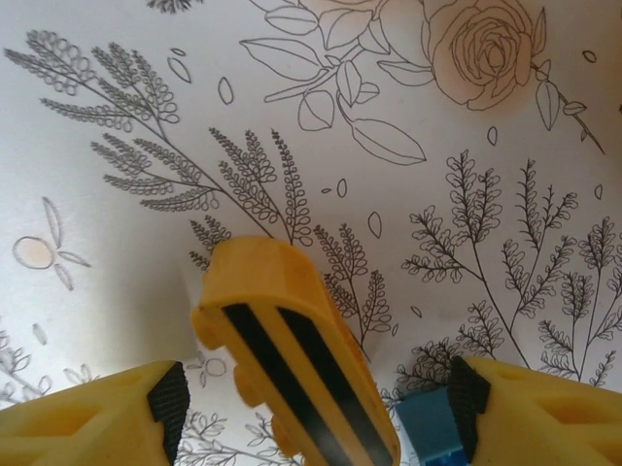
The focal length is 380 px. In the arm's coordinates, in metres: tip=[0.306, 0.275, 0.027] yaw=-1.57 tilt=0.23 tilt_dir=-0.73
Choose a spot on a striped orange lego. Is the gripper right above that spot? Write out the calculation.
Striped orange lego: at (291, 349)
Going straight down, the gripper lands at: (318, 377)
Offset right in the image ≈ -0.009 m
Offset up in the image ≈ 0.021 m
Image right, in the arm's axes = (cos(yaw), sin(yaw)) = (cos(-1.57), sin(-1.57)) = (0.001, -1.000)
Image up, in the arm's axes = (-sin(yaw), cos(yaw)) = (1.000, 0.001)
Move = offset right × image right + offset up × image up = -0.009 × (0.001, -1.000) + 0.021 × (1.000, 0.001) = (0.021, 0.009) m
Target = tip + move = (0.306, 0.275) + (0.021, 0.009) = (0.327, 0.284) m
Length of the move = √(0.021² + 0.009²) = 0.023 m
Lined up (within 0.02 m)? 0.023 ≥ 0.02, so no
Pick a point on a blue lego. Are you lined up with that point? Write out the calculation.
Blue lego: at (428, 427)
Going straight down, the gripper lands at: (318, 377)
Offset right in the image ≈ 0.029 m
Offset up in the image ≈ -0.018 m
Image right, in the arm's axes = (cos(yaw), sin(yaw)) = (cos(-1.57), sin(-1.57)) = (0.001, -1.000)
Image up, in the arm's axes = (-sin(yaw), cos(yaw)) = (1.000, 0.001)
Move = offset right × image right + offset up × image up = 0.029 × (0.001, -1.000) + (-0.018) × (1.000, 0.001) = (-0.018, -0.029) m
Target = tip + move = (0.306, 0.275) + (-0.018, -0.029) = (0.288, 0.246) m
Length of the move = √((-0.018)² + (-0.029)²) = 0.034 m
Lined up (within 0.02 m)? 0.034 ≥ 0.02, so no
